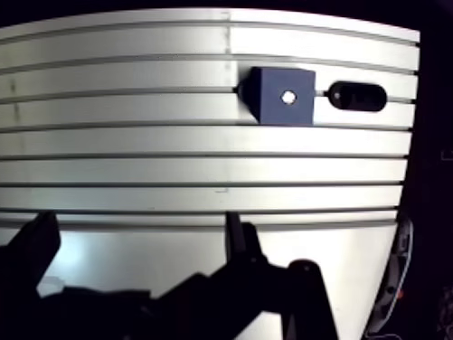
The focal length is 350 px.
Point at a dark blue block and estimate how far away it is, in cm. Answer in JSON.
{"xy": [269, 81], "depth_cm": 42.9}
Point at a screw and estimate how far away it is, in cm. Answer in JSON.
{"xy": [288, 97], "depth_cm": 43.7}
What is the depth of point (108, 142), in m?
0.527
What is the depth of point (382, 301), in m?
0.636
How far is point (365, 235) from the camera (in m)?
0.582
